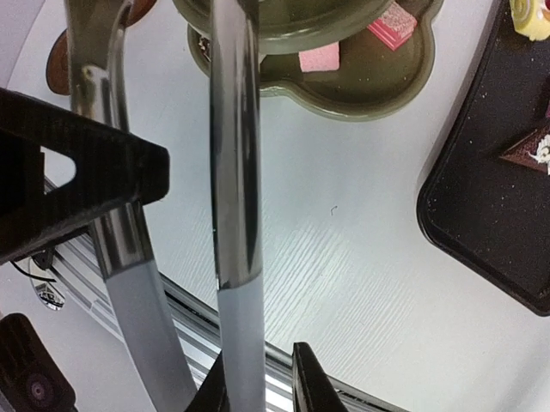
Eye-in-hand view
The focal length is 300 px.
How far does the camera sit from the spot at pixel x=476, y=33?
22 centimetres

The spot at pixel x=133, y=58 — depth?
30 centimetres

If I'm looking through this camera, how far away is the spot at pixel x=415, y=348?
27 centimetres

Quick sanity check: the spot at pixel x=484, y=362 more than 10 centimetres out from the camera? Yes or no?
yes

